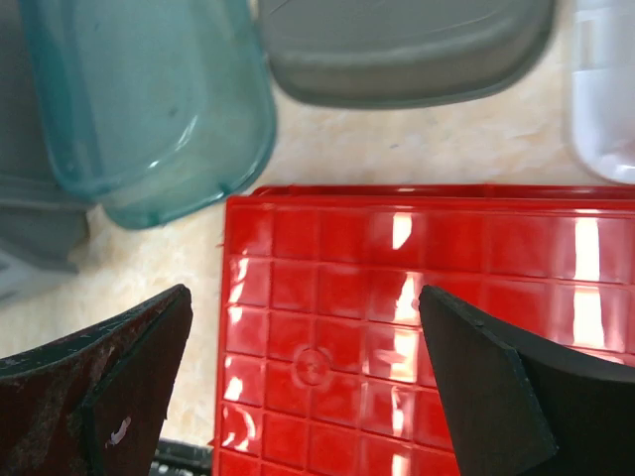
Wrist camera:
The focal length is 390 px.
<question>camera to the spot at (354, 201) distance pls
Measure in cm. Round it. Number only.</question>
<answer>28</answer>
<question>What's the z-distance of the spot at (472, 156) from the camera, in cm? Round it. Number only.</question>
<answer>32</answer>
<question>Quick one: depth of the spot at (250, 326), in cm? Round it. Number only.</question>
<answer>31</answer>
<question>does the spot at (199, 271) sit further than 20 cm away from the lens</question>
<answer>yes</answer>
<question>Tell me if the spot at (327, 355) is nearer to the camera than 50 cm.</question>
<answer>yes</answer>
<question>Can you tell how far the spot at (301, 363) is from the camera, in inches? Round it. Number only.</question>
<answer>12</answer>
